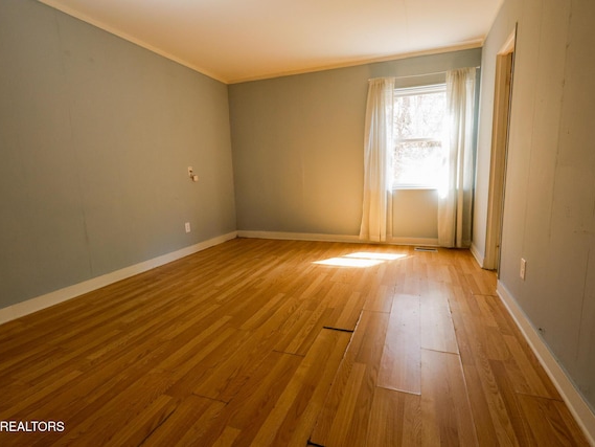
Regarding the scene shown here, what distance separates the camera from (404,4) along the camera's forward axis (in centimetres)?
271

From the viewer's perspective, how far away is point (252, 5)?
8.82 feet

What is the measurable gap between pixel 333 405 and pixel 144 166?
125 inches

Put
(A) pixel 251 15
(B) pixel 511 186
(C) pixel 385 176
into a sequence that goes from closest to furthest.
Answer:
1. (B) pixel 511 186
2. (A) pixel 251 15
3. (C) pixel 385 176

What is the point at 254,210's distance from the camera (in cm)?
509

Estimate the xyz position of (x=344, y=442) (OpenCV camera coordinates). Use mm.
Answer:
(184, 852, 1181)

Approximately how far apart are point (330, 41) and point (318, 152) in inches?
58.6

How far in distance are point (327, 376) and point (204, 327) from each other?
100 cm

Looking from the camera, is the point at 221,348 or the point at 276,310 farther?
the point at 276,310

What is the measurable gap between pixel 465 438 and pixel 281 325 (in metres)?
1.24

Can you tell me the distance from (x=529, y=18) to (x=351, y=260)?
2.61m

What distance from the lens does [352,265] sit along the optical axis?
345cm

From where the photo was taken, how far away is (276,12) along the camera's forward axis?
9.21 ft

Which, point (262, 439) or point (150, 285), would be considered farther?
point (150, 285)

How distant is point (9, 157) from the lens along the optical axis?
7.62 feet

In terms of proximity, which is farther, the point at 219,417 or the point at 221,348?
the point at 221,348

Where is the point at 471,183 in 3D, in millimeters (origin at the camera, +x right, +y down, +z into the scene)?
(2209, -505, 3811)

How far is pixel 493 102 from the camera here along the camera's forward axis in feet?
9.48

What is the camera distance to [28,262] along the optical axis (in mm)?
2454

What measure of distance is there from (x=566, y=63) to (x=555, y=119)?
0.86ft

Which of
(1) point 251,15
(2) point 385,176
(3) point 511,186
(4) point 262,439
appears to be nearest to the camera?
(4) point 262,439

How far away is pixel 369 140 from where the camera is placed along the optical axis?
13.7 feet

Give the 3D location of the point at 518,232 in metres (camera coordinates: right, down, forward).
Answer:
(1.54, 0.07, 2.08)
